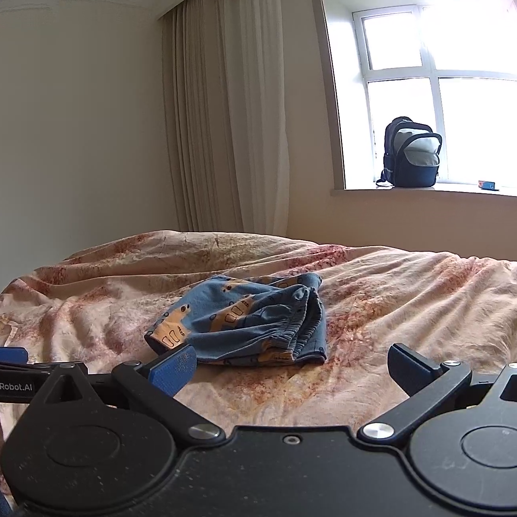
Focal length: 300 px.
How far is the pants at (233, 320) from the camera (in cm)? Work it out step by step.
Physical size ≈ 21.7 cm
Opposite edges: (155, 322), (325, 318)
Apparent size = √((325 − 155)² + (322 − 318)²) = 170 px
Distance from the camera = focal length × physical size / apparent size = 300 × 21.7 / 170 = 38.3 cm
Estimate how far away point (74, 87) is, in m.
1.319
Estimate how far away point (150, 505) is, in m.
0.034
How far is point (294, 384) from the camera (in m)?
0.297
